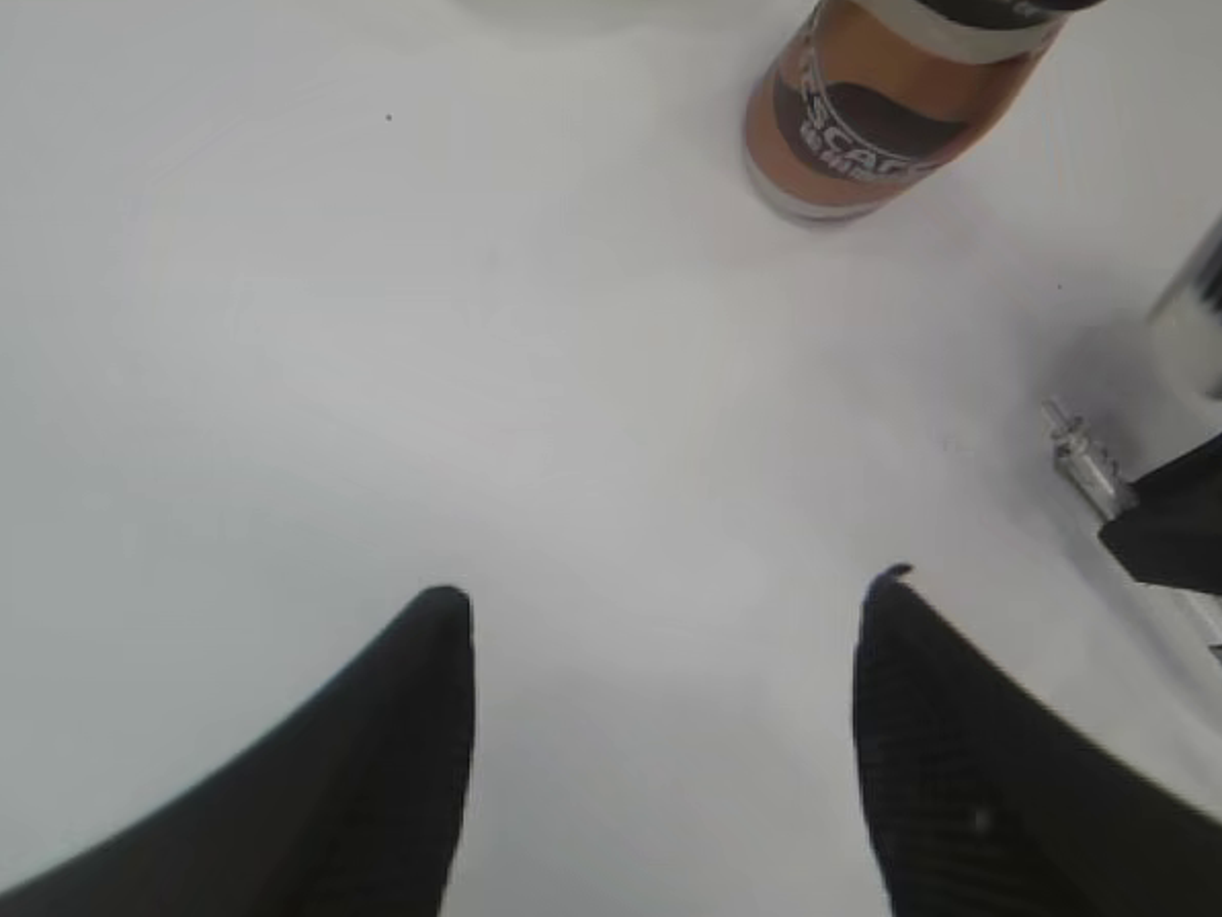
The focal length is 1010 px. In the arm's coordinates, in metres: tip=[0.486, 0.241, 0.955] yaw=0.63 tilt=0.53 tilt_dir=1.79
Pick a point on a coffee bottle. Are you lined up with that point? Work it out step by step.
Coffee bottle: at (909, 60)
Where the gripper would land: (511, 564)
Offset right in the image: about 0.081 m
Offset up in the image: about 0.125 m
Image right, in the arm's axes = (cos(yaw), sin(yaw)) = (cos(0.63), sin(0.63)) = (0.808, 0.589)
Image up, in the arm's axes = (-sin(yaw), cos(yaw)) = (-0.589, 0.808)
Move = offset right * image right + offset up * image up = 0.081 * (0.808, 0.589) + 0.125 * (-0.589, 0.808) = (-0.008, 0.149) m
New position = tip + move = (0.486, 0.241) + (-0.008, 0.149) = (0.478, 0.390) m
Distance to move = sqrt((-0.008)^2 + 0.149^2) = 0.149 m
Lined up (within 0.02 m)? 0.149 >= 0.02, so no
